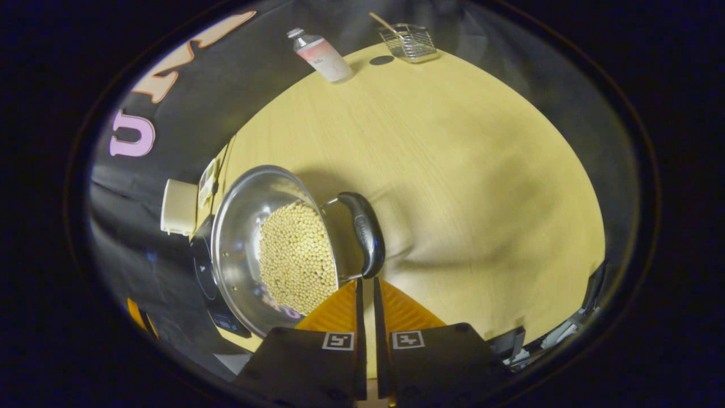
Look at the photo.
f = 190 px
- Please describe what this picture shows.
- A fisheye view shows a gripper at the black handle of a metal pot holding small, pale, round pieces, on a light wooden table with a bottle and a wire basket at the far edge.
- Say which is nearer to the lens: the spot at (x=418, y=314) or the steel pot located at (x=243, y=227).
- The spot at (x=418, y=314) is nearer the lens.
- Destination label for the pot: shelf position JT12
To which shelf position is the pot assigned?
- The pot is assigned to shelf position JT12.
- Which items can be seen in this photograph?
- A metal pot of small round beans, a bottle, a wire basket, large letters and a gripper are visible.
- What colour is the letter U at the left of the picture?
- The letter U is light purple.
